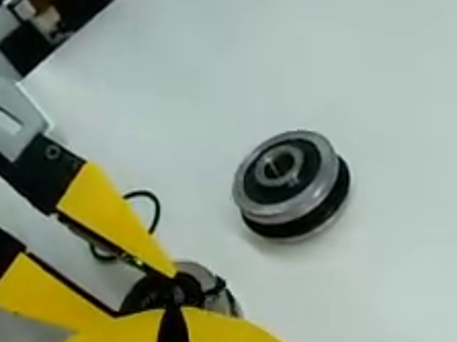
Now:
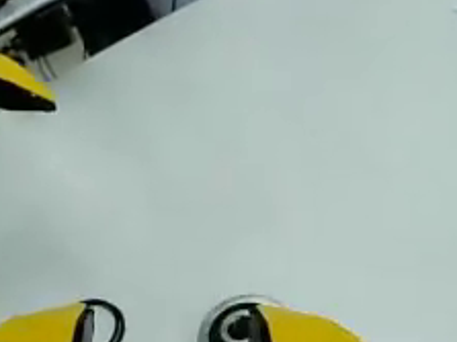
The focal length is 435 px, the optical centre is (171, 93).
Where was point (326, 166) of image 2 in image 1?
[356, 14]
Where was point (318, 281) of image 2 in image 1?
[364, 116]
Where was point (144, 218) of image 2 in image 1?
[178, 105]
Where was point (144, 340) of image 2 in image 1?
[184, 218]
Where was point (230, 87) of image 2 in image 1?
out of view
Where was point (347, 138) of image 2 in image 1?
out of view
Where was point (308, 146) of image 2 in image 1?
[335, 2]
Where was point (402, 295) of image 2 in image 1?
out of view
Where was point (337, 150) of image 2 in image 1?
out of view
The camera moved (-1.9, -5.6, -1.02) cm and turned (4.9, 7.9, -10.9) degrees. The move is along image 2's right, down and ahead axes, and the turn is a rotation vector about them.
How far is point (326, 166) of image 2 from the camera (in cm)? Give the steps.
Match in image 1: (356, 14)
Lens distortion: too large to triangulate
Depth: about 27.0 cm
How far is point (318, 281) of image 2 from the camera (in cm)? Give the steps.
Match in image 1: (364, 116)
Lens distortion: too large to triangulate
Depth: about 19.7 cm
